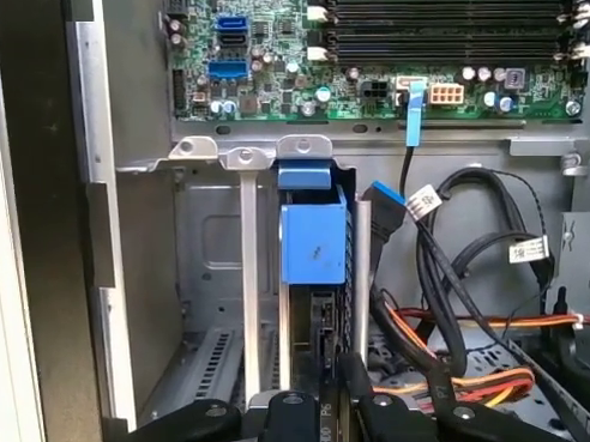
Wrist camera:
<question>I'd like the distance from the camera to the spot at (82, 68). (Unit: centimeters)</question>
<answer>13.5 centimeters</answer>
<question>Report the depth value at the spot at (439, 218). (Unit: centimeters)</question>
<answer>31.1 centimeters</answer>
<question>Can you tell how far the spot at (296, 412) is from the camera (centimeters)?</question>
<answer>10.8 centimeters</answer>
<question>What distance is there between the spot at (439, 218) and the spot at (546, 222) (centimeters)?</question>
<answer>6.9 centimeters</answer>
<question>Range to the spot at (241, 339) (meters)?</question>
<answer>0.296 meters</answer>
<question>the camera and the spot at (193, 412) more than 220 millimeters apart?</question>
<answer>Nope</answer>
